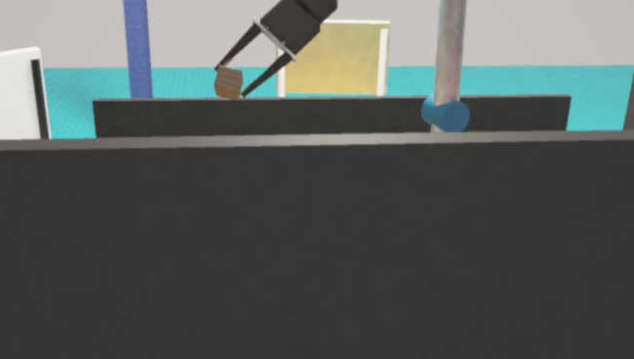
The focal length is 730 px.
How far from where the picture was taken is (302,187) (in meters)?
0.466

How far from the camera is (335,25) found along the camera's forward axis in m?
2.690

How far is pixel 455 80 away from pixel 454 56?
1.70 inches

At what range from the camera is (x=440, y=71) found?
1250 millimetres

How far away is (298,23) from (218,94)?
0.535 ft

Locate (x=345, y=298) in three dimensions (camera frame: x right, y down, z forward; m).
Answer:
(0.020, 0.082, 0.502)

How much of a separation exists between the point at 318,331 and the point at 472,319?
0.363ft

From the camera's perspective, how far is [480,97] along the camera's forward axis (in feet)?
5.161

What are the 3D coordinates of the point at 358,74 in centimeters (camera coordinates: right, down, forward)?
(15.7, -39.7, 276.2)

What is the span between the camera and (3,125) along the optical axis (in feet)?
7.020

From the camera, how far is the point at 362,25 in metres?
2.692

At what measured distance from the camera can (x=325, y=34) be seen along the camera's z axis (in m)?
2.702

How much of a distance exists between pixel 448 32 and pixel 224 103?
1.670 ft

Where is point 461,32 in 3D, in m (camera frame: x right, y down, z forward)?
(0.241, -0.244, 1.223)

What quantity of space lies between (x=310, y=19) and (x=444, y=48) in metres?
0.254

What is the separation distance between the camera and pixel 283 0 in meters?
1.120

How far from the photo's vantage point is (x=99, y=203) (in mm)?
454
